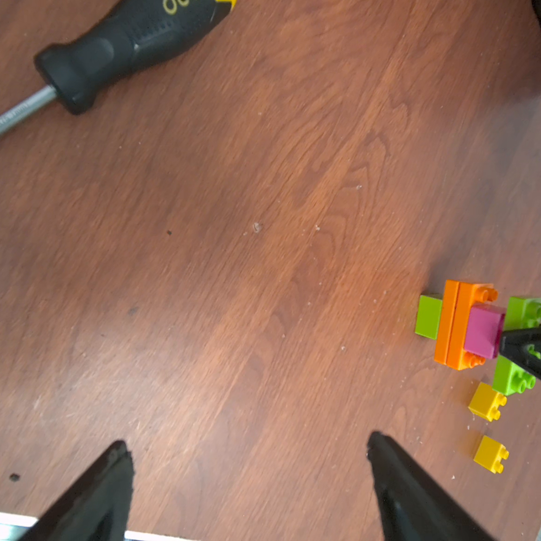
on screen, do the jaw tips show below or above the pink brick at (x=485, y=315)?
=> below
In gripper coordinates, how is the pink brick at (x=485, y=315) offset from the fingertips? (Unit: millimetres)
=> 175 millimetres to the right, 49 millimetres down, 133 millimetres forward
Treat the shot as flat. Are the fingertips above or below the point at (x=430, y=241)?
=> below
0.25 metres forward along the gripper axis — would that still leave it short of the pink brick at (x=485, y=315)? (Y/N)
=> N
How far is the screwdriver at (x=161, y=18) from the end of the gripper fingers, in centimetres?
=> 14.8 centimetres
